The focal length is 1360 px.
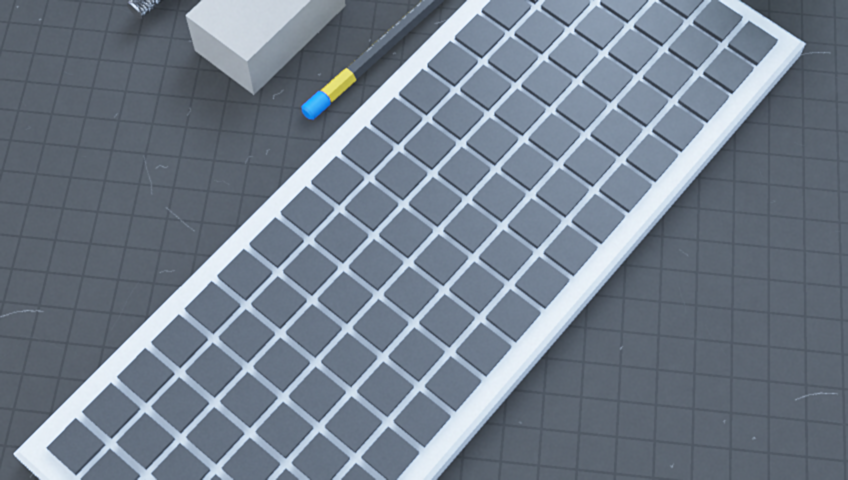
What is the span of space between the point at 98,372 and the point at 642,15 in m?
0.283

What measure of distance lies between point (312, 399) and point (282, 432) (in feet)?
0.057

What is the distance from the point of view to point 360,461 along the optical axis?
0.527 meters

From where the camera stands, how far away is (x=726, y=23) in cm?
61.0

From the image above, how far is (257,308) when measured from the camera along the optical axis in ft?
1.806

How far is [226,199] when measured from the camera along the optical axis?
59.0 centimetres

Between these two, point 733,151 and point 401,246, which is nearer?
point 401,246

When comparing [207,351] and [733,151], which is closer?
[207,351]

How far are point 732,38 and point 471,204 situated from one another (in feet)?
0.468

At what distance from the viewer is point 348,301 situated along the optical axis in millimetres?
552

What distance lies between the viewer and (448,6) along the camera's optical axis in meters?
0.633

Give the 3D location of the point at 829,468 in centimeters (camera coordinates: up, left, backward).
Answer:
(-9.1, -16.1, -54.2)

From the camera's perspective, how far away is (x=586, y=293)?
55.9cm

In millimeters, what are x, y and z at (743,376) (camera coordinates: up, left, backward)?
(-56, -131, -558)

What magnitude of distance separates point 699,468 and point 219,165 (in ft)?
0.789

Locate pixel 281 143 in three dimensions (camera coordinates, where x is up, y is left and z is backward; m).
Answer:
(0.043, 0.063, -0.602)

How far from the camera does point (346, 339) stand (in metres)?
0.545

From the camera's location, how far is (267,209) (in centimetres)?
57.3

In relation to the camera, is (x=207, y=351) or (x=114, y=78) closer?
(x=207, y=351)

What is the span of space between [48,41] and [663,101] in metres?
0.279

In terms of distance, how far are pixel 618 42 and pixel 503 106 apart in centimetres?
6.1
